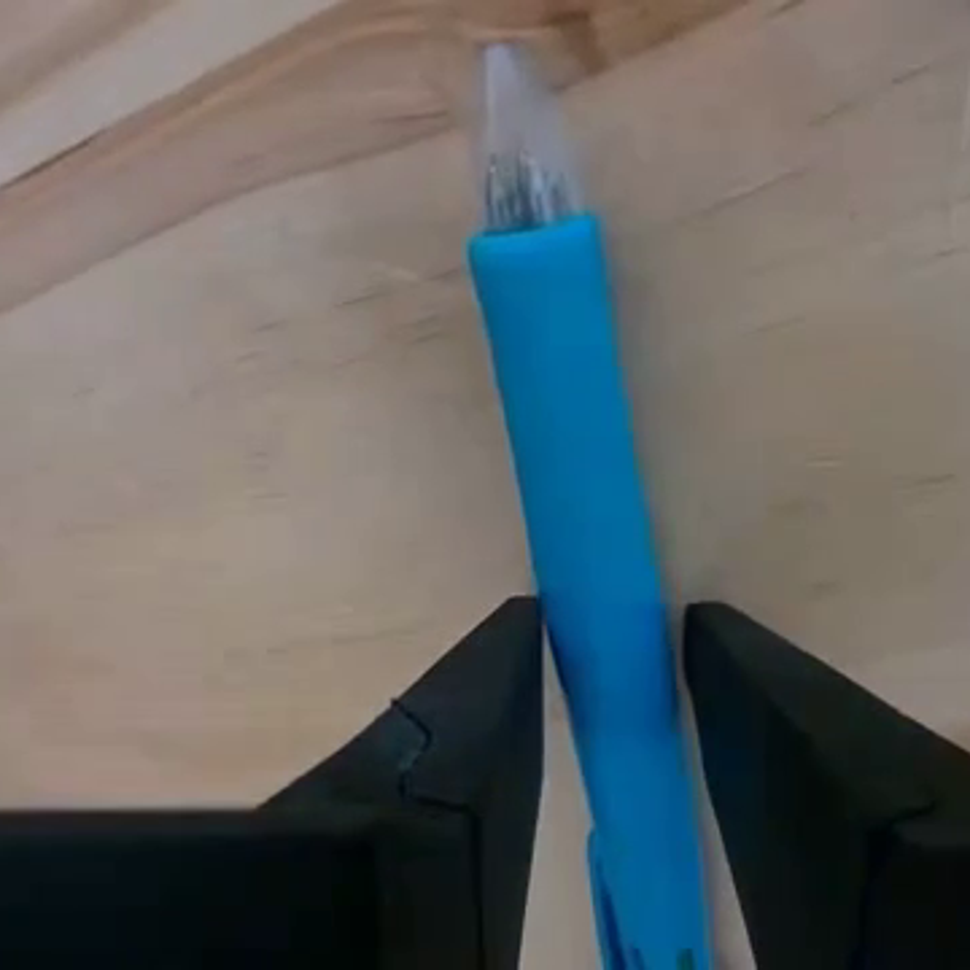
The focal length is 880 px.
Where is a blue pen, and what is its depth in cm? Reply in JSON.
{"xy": [583, 564], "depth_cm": 9.1}
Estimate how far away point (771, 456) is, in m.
0.093
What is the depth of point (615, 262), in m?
0.087
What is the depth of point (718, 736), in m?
0.094
